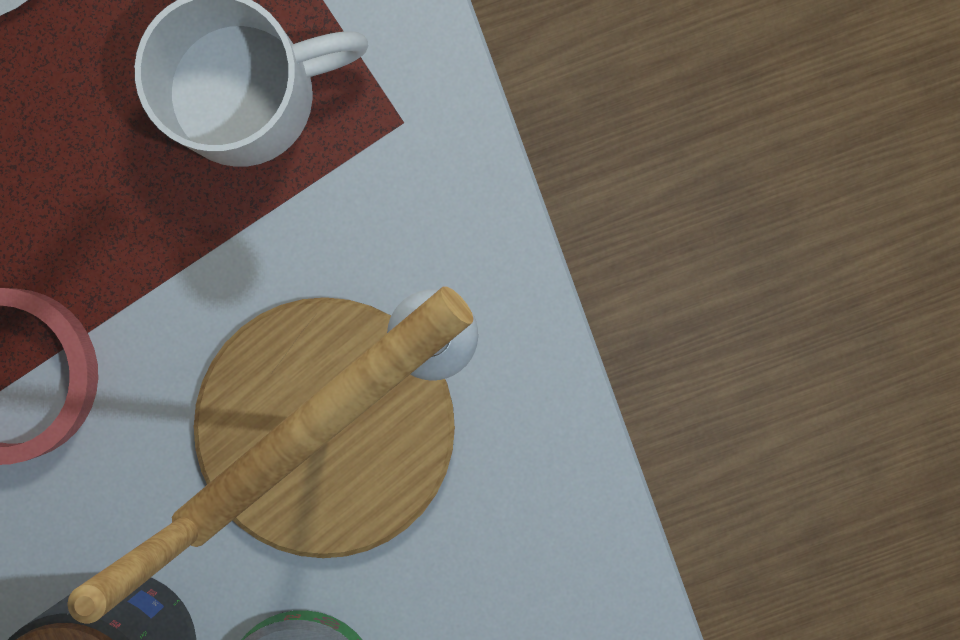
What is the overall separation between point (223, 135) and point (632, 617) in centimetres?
34.7

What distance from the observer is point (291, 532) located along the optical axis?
832mm

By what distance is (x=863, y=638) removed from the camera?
1.47m

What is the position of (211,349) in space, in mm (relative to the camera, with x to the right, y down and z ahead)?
(-148, 16, 845)

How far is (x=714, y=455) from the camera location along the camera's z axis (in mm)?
1466

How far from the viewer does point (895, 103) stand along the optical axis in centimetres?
146.4

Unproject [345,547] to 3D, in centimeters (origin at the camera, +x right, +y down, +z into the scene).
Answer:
(-7.3, 12.3, 83.2)

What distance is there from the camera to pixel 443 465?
832 mm

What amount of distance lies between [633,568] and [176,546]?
474 mm

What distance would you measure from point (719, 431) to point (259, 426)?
725mm

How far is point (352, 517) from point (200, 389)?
10.8 centimetres

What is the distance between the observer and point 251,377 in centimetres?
83.2

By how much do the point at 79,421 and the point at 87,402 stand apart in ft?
0.04

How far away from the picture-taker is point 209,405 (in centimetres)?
83.2

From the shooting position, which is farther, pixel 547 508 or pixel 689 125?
pixel 689 125

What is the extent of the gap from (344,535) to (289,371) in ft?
0.31

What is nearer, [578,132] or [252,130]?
[252,130]

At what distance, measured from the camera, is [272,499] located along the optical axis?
83.2cm

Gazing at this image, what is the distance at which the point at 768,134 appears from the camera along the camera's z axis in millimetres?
1465

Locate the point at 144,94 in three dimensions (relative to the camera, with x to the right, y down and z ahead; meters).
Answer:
(-0.167, -0.112, 0.763)

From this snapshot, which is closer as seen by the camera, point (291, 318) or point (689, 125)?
point (291, 318)
